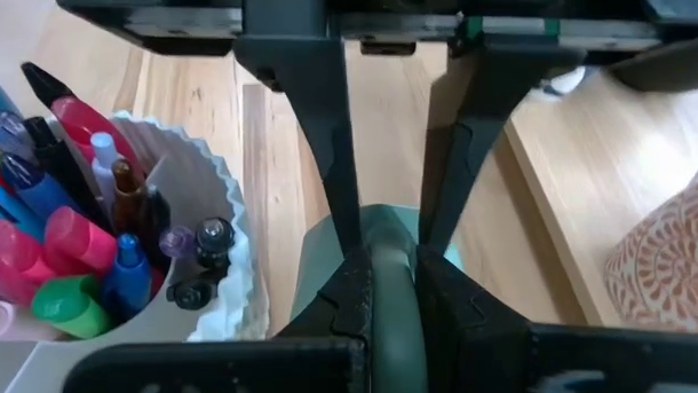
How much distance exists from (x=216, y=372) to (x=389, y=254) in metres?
0.078

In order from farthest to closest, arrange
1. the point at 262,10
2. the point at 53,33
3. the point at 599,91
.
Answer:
the point at 53,33
the point at 599,91
the point at 262,10

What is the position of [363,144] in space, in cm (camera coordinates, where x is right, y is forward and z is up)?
(1.2, 31.7, 4.4)

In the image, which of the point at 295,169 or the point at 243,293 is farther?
the point at 295,169

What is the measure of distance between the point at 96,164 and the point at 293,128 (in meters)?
0.204

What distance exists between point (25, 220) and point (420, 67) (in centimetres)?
34.4

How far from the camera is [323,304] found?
7.0 cm

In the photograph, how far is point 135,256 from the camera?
0.358 ft

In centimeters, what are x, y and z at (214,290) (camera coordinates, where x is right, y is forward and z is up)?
(-4.4, 12.0, -3.1)

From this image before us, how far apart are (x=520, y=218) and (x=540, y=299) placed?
0.066 metres

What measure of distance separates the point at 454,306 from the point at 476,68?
6.4cm

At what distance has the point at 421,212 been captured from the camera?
0.133m

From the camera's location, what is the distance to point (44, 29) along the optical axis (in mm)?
344

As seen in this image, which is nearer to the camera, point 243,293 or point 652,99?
point 243,293

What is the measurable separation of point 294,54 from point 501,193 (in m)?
0.256

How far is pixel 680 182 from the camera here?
0.272 meters

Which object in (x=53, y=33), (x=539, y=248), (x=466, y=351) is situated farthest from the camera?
(x=53, y=33)

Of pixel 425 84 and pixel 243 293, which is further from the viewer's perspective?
pixel 425 84

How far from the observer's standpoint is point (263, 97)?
0.332 meters

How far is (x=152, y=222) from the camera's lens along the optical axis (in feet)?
0.406

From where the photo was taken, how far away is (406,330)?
8.7cm

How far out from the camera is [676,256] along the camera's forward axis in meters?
0.171

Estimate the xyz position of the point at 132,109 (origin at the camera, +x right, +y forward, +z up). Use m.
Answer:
(-0.180, 0.308, 0.072)
